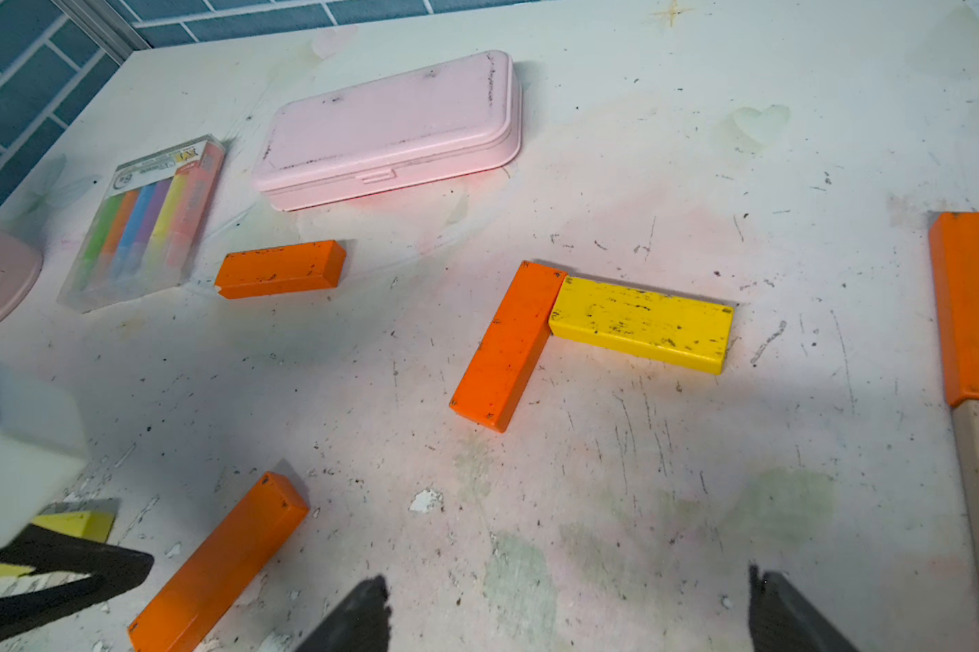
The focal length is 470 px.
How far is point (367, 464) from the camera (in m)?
0.255
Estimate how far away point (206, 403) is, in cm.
30.3
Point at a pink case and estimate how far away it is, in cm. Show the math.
Position in the image: (428, 125)
Endpoints: (253, 171), (521, 101)
Apparent size = √((521 − 253)² + (171 − 101)²) = 277 px
Physical size ≈ 20.4 cm
Distance from the camera = focal length × physical size ÷ apparent size = 470 × 20.4 ÷ 277 = 34.6 cm
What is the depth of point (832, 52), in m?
0.308
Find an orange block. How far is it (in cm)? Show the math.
Position in the image: (248, 536)
Endpoints: (191, 556), (238, 596)
Apparent size = √((238 − 191)² + (596 − 556)²) = 62 px
Physical size ≈ 3.0 cm
Distance from the camera = focal length × physical size ÷ apparent size = 470 × 3.0 ÷ 62 = 22.7 cm
